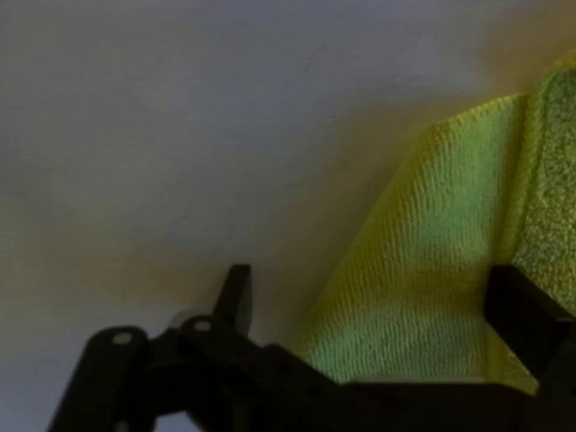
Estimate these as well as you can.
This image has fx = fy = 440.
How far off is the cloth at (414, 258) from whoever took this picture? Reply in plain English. I'd say 0.15 m.
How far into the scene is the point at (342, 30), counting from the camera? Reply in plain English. The depth is 0.14 m.
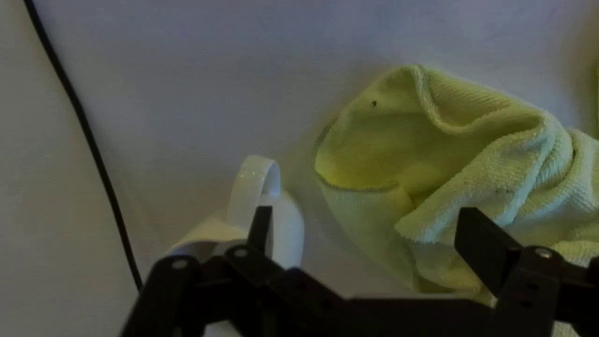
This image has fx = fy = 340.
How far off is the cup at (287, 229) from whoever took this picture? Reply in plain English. I'd say 0.24 m.
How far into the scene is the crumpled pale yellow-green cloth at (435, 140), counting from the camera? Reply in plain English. The depth is 0.24 m.
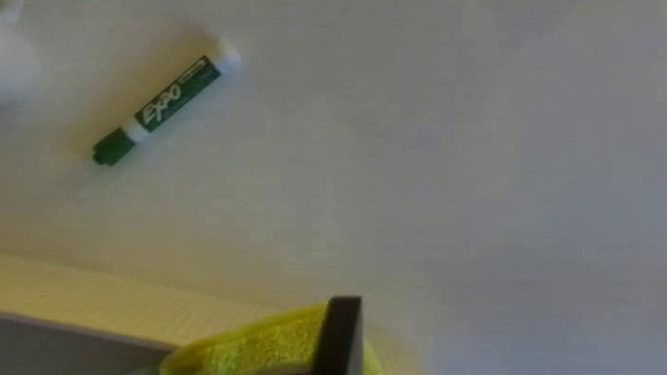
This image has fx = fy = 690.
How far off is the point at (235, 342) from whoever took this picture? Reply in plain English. I'd say 0.34 m.
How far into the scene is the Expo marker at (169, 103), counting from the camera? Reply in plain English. The depth is 0.50 m.
